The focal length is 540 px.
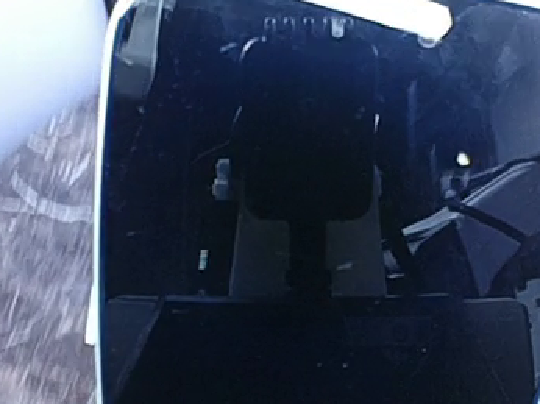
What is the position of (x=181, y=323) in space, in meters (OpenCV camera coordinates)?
(-0.013, 0.018, 0.077)

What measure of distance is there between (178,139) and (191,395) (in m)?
0.039

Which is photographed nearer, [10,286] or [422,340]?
[422,340]

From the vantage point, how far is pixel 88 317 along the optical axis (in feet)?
1.426

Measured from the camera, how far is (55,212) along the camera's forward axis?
54.9 cm

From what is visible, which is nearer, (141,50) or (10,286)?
(141,50)

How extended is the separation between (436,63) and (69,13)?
0.791 metres

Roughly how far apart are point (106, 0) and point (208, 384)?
82.6 centimetres

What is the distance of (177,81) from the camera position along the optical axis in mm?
69

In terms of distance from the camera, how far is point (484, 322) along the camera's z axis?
0.244ft

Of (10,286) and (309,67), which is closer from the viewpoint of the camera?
(309,67)

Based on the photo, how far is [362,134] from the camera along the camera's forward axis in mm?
69

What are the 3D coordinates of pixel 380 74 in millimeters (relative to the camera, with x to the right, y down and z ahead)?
(14, -16, 67)

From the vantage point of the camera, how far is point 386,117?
0.068 m

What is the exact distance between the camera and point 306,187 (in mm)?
72

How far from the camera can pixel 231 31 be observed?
0.220 ft

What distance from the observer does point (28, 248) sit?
508 mm

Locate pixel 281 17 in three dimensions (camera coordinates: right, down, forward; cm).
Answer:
(0.1, -2.3, 6.5)

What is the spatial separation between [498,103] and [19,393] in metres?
0.420

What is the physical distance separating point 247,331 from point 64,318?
1.330ft
